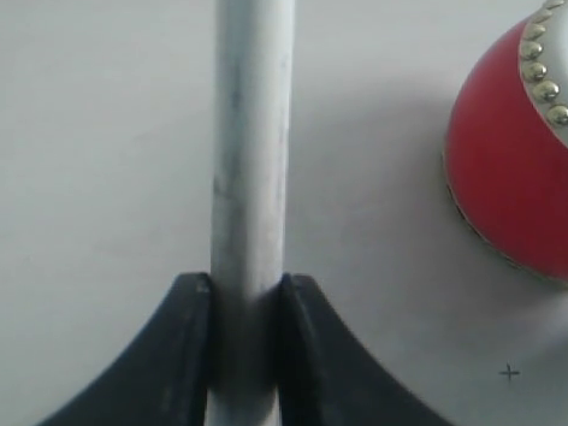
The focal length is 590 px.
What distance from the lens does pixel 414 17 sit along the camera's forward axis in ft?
1.316

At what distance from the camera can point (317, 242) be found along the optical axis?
31.4 centimetres

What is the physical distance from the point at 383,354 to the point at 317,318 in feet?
0.684

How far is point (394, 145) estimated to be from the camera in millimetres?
351

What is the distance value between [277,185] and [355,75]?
27.4cm

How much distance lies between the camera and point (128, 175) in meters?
0.310

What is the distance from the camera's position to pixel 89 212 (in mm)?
298

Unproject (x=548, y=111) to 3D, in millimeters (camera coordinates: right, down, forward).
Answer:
(108, -42, 250)

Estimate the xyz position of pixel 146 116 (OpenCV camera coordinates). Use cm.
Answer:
(-7.8, -5.5, 32.8)

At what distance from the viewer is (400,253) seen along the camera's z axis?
321 millimetres

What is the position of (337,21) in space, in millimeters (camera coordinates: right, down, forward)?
(36, -127, 387)

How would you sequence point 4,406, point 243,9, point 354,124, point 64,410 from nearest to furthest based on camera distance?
1. point 64,410
2. point 243,9
3. point 4,406
4. point 354,124

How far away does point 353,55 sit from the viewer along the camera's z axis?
0.376 metres

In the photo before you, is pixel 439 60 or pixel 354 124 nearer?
pixel 354 124

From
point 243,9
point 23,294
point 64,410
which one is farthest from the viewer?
point 23,294

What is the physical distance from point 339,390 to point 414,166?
0.280 m

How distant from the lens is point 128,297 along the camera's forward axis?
28.3cm

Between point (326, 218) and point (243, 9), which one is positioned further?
point (326, 218)

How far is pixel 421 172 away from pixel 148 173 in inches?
6.10

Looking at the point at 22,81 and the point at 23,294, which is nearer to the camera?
the point at 23,294

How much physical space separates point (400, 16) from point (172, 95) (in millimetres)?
169

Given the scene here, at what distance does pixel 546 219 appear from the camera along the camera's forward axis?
274mm

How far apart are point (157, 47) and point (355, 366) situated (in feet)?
0.995
